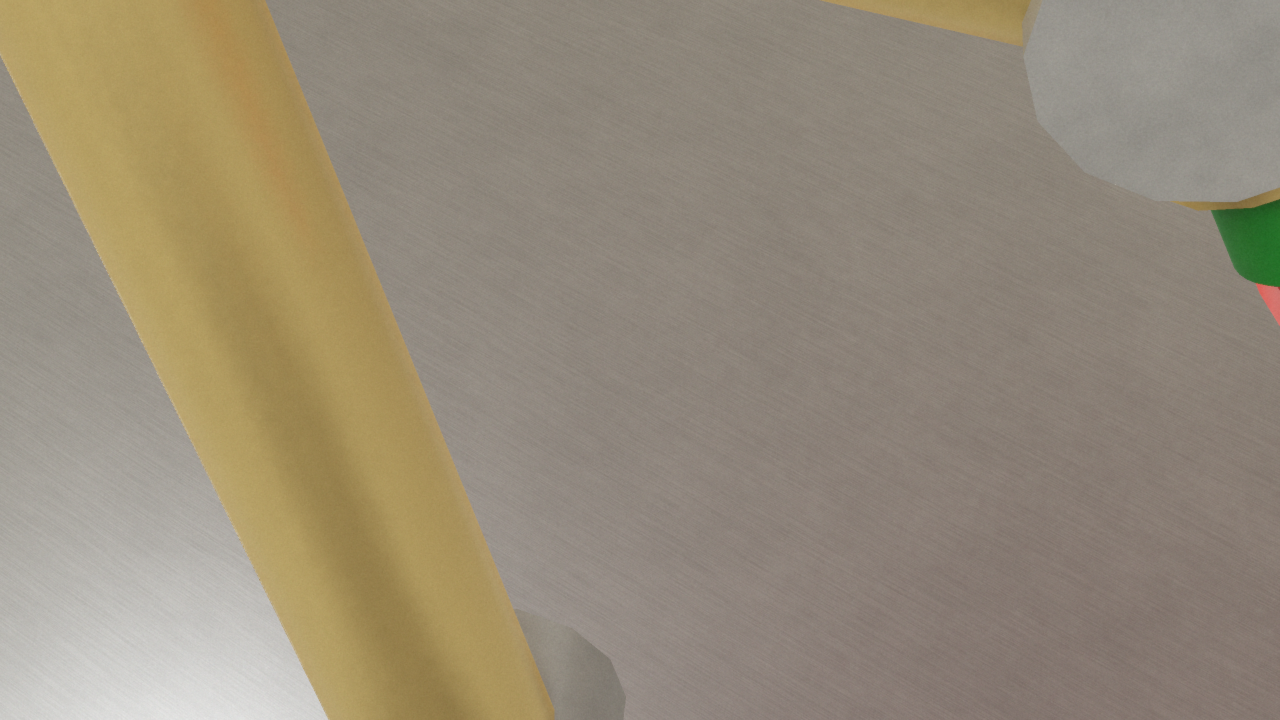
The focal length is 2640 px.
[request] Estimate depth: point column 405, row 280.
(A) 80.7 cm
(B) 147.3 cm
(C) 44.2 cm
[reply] (B) 147.3 cm
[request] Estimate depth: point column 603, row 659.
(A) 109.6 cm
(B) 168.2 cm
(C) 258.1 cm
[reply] (A) 109.6 cm
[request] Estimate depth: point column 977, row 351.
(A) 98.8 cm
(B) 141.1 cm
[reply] (B) 141.1 cm
